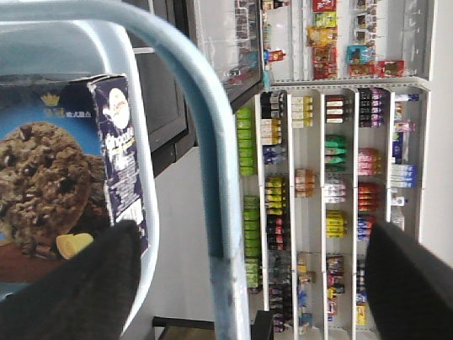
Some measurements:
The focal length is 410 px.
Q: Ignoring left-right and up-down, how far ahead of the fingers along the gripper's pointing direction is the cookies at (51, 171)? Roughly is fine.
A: Approx. 12 centimetres
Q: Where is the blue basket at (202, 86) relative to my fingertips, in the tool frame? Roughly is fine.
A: 2 centimetres to the left, 4 centimetres up and 1 centimetre forward
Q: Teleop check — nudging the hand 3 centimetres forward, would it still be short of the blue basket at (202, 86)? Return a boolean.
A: False
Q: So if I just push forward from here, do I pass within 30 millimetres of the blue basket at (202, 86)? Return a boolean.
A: False
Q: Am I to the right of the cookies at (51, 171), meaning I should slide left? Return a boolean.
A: True
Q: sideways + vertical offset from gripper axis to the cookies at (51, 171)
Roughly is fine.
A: 12 centimetres to the left, 3 centimetres down
